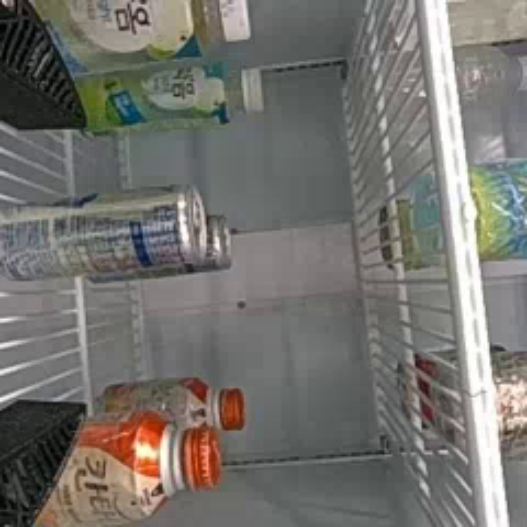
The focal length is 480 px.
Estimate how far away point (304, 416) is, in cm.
57.8
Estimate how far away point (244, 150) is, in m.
0.60
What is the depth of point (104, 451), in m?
0.29
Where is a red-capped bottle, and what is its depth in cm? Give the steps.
Position in the image: (194, 405)
Opposite edges: (102, 397), (245, 406)
Size in pixels = sqrt((245 - 102)^2 + (406 - 397)^2) = 143 px
Physical size: about 13.1 cm
Depth = focal length * physical size / size in pixels = 480 * 13.1 / 143 = 44.0 cm
